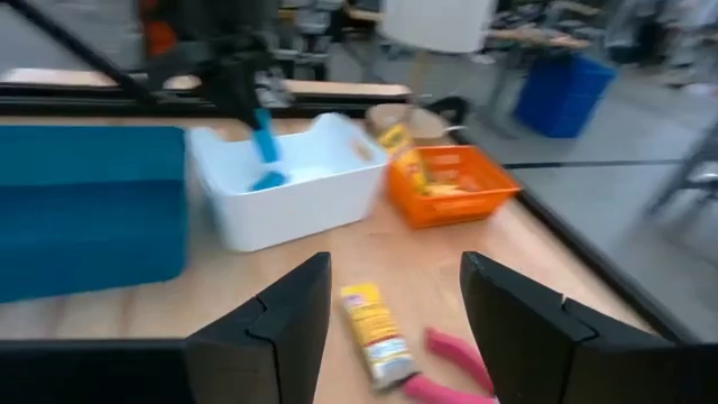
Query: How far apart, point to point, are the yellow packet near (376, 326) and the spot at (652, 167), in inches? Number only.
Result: 142.3
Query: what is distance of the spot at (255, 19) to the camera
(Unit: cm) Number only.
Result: 34.8
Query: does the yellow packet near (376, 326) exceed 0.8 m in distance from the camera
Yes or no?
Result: no
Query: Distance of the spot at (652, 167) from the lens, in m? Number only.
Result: 2.979
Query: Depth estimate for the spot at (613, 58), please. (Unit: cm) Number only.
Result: 501.5
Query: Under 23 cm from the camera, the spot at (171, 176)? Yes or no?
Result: no
